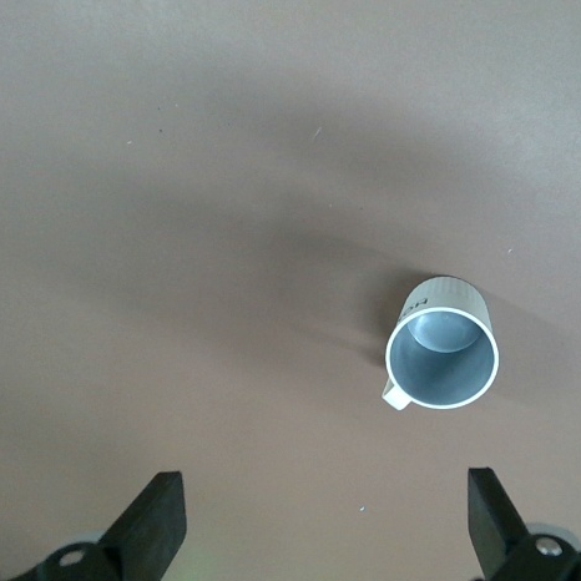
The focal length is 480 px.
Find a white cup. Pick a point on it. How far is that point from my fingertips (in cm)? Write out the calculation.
Where the fingertips would meet: pixel (327, 476), depth ≈ 16.4 cm
White cup: pixel (440, 358), depth ≈ 44.5 cm
Ahead = object depth - fingertip depth = 44.5 - 16.4 = 28.1 cm
Right of the fingertips ≈ 8.5 cm
Down from the fingertips ≈ -0.7 cm
Distance = sqrt(ahead^2 + right^2 + down^2) = sqrt(28.1^2 + 8.5^2 + (-0.7)^2) = 29.4 cm
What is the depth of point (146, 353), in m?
0.530
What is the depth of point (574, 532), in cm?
49.0
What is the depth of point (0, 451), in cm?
63.1
